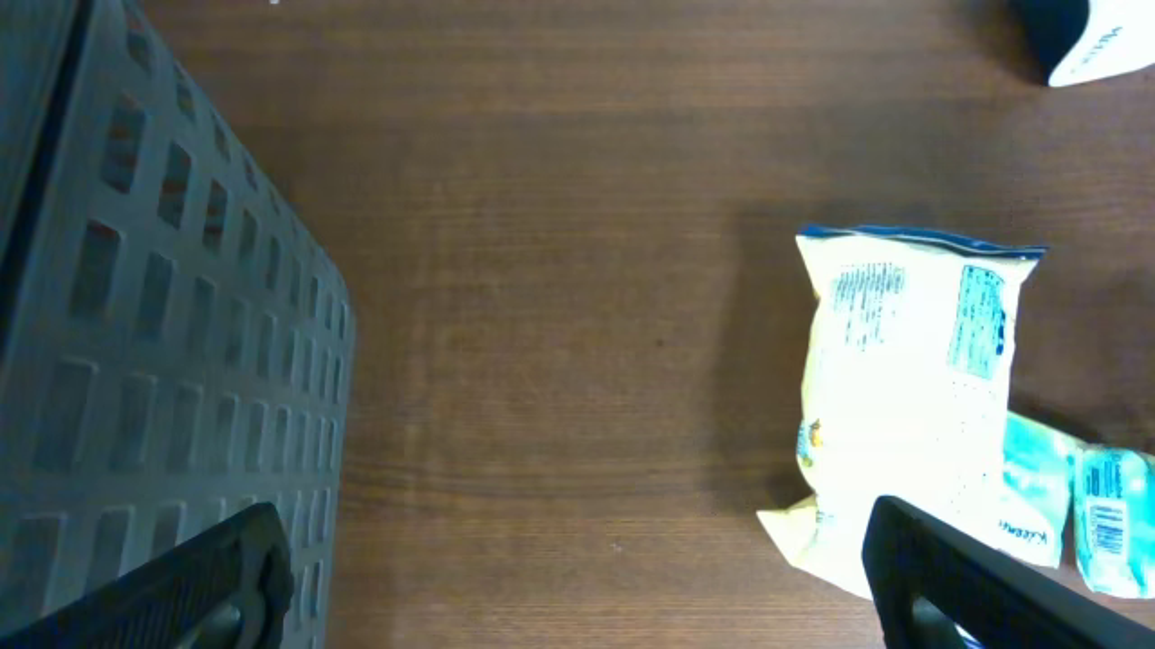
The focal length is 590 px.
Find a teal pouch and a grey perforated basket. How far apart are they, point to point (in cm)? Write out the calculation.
Teal pouch: at (1112, 469), depth ~ 31.0 cm
Grey perforated basket: at (177, 316), depth ~ 18.2 cm
Gap across the image ~ 41.8 cm
Depth gap = 31.0 - 18.2 = 12.8 cm
Total distance = sqrt(gap across the image**2 + depth gap**2) = sqrt(41.8**2 + 12.8**2) = 43.7 cm
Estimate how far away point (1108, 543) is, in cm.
30.4
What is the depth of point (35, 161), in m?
0.128
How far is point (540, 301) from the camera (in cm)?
39.4
